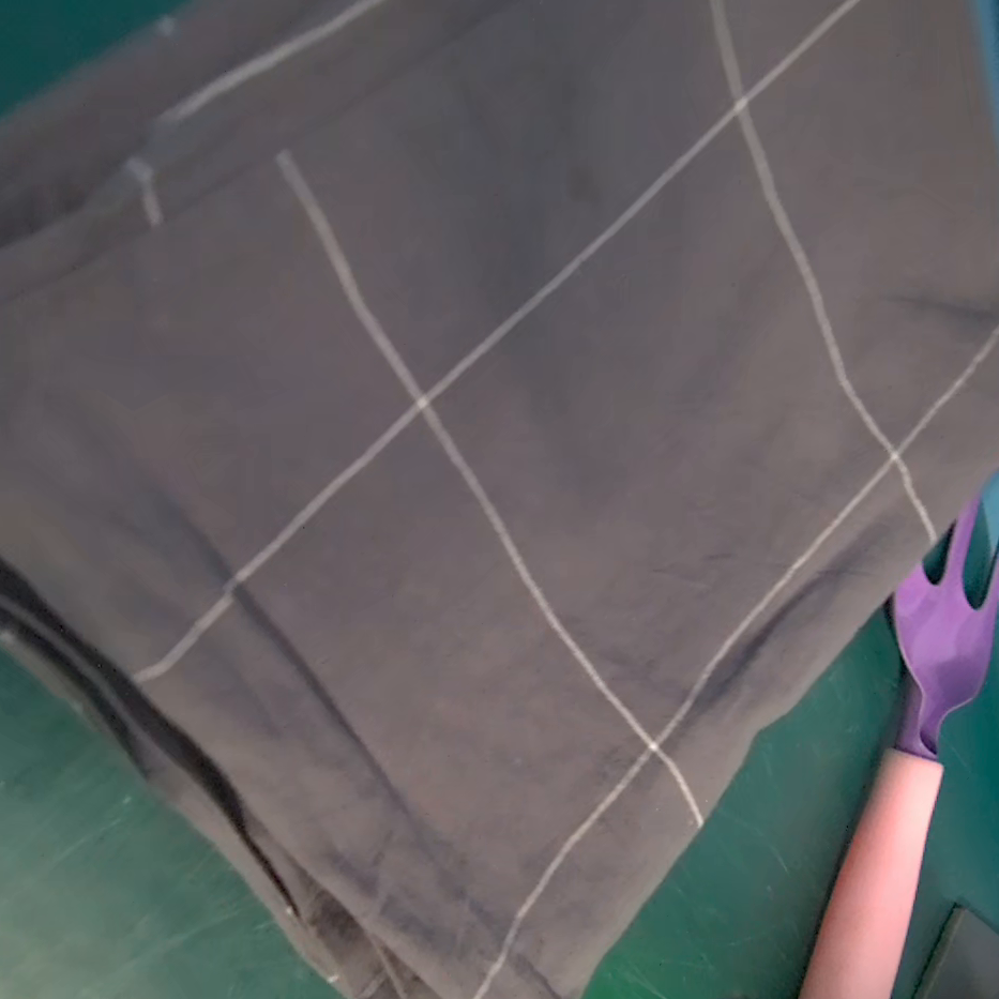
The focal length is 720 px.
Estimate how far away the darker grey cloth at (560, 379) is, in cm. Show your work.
Physical span ≈ 18.1 cm
Edges: (180, 14), (839, 648)
Span in pixels = √((839 − 180)² + (648 − 14)²) = 914 px
Distance from the camera = focal length × physical span / span in pixels = 720 × 18.1 / 914 = 14.3 cm
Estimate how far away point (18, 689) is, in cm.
11.4
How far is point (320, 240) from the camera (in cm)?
11.6
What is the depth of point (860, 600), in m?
0.18
